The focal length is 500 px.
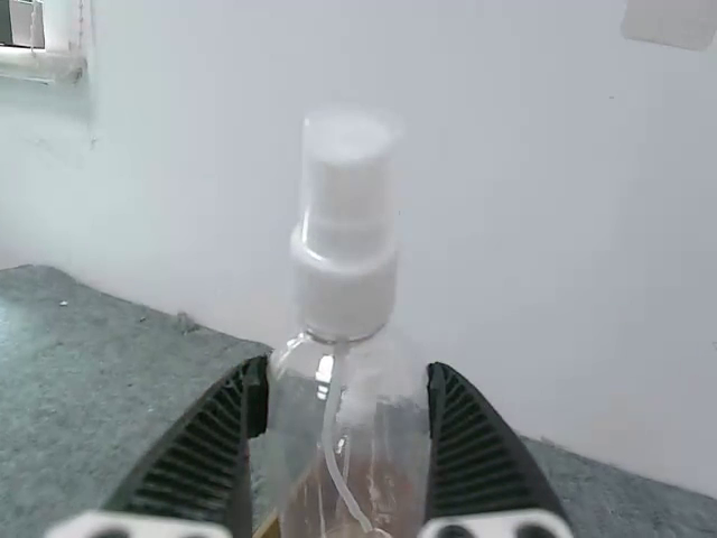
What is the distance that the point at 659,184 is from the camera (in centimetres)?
37.8

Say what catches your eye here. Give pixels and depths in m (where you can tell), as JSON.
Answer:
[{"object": "white wall", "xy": [560, 224], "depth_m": 0.412}, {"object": "clear bottle", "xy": [350, 472]}]

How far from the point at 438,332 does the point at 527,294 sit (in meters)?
0.091

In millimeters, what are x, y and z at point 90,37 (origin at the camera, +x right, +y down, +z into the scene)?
(-299, -249, 542)

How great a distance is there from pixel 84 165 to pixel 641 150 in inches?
23.02

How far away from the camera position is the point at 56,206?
64.0cm

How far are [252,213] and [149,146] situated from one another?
14.4cm

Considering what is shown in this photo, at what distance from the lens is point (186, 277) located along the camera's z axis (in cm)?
58.7

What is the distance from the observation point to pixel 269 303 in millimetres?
550

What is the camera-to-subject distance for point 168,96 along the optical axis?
52.6 cm

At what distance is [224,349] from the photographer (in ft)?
1.814

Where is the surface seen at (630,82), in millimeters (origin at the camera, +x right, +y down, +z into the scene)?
(189, -136, 367)

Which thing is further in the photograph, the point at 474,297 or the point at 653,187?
the point at 474,297

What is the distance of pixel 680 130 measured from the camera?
36.4cm

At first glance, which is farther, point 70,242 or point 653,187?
point 70,242

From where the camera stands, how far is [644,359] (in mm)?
416

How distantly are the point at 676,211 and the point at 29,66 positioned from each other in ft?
2.100

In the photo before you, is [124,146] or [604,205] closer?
[604,205]
